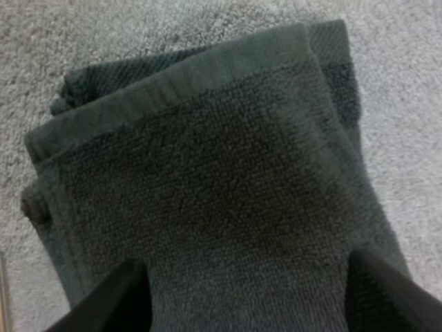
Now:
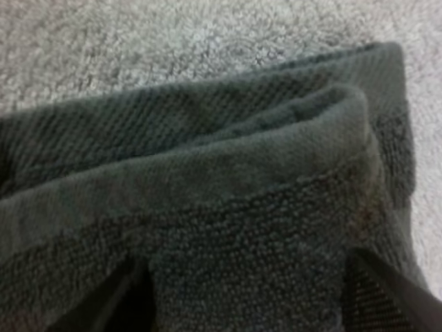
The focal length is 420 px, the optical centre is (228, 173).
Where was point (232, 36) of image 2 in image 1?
[239, 23]
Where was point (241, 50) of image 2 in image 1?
[245, 32]
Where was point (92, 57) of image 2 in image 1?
[148, 37]
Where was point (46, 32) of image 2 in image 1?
[119, 21]
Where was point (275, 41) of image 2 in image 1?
[267, 26]
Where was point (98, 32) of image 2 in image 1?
[153, 21]
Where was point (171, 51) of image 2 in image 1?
[199, 33]
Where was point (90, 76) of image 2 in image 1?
[146, 49]
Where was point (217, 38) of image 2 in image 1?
[229, 24]
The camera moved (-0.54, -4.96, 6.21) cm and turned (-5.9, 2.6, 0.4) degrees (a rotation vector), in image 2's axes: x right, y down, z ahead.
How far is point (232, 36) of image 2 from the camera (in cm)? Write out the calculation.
Match in image 1: (239, 23)
Lens distortion: small
Without the rotation = (239, 23) rotated by (5.9, -2.6, -0.4) degrees = (219, -28)
Parallax in y = -28 - 36 = -64 px
Pixels from centre = -28 - 173 = -201 px
Depth = (focal length · move down - pixels from centre · move ahead) / parallax = (420 · (-4.96) - (-201) · 6.21) / (-64) = (-2083.2 - (-1248.21)) / (-64) = -834.99 / (-64) = 13.0 cm
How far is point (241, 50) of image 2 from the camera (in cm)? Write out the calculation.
Match in image 1: (245, 32)
Lens distortion: small
Without the rotation = (245, 32) rotated by (5.9, -2.6, -0.4) degrees = (225, -18)
Parallax in y = -18 - 50 = -68 px
Pixels from centre = -18 - 173 = -191 px
Depth = (focal length · move down - pixels from centre · move ahead) / parallax = (420 · (-4.96) - (-191) · 6.21) / (-68) = (-2083.2 - (-1186.11)) / (-68) = -897.09 / (-68) = 13.2 cm
